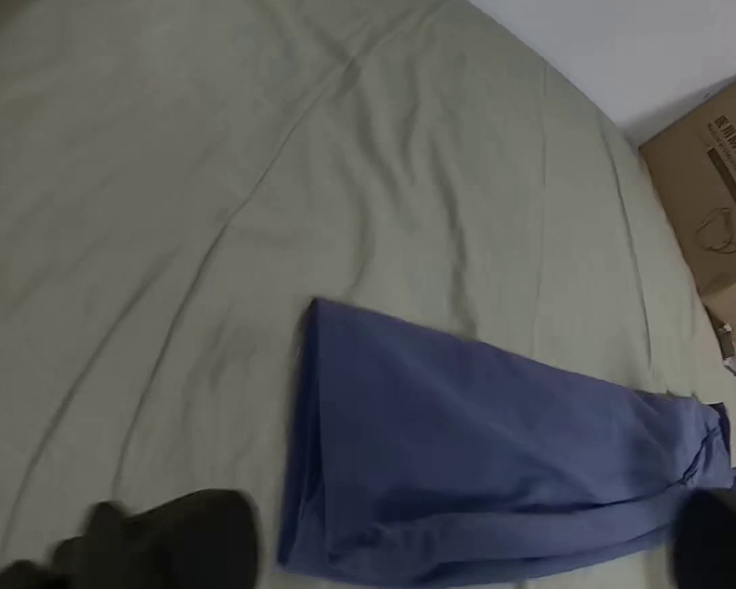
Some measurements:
pixel (503, 482) depth (from camera)	8.0 inches
olive-green bed sheet pixel	(308, 135)
camera range to pixel (143, 165)	7.9 inches
